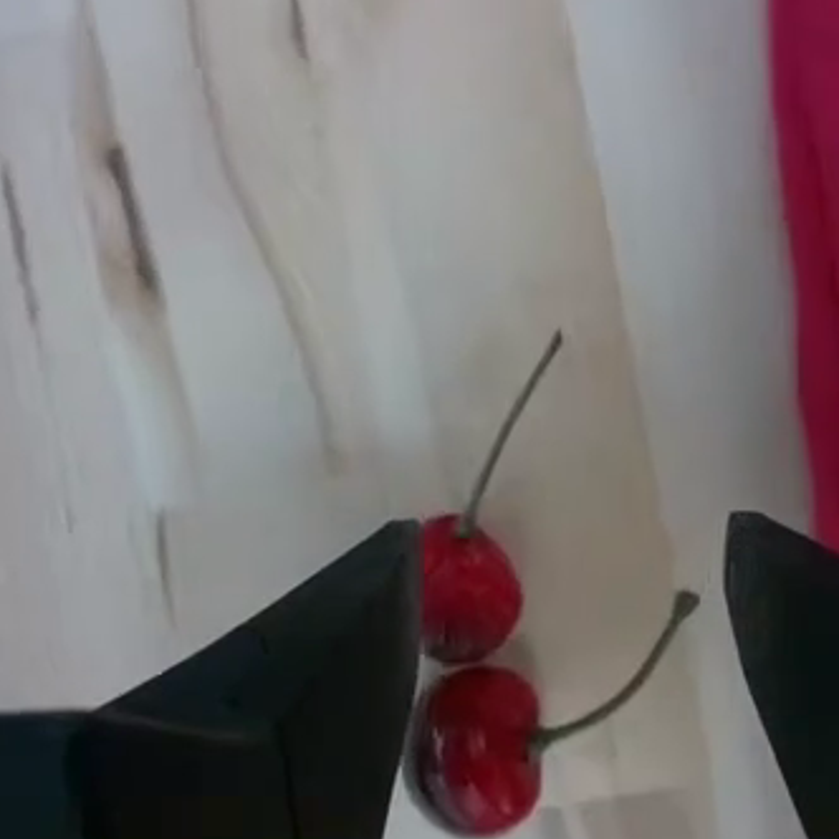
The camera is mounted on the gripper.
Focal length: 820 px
**sideways + vertical offset from gripper axis to the small dark red cherry at x=471, y=579
Use cm.**
Left by 1.3 centimeters; down by 1.0 centimeters.

**How far to the side of the end effector does the stem at x=476, y=494 lie? Use cm.**
Left by 1.3 centimeters.

**How far ahead, along the approach direction, is the small dark red cherry at x=471, y=579 from the gripper fingers? Use cm.**
0.9 centimeters.

**how far till the fingertips are even with the stem at x=476, y=494
Use cm.**
2.6 centimeters.

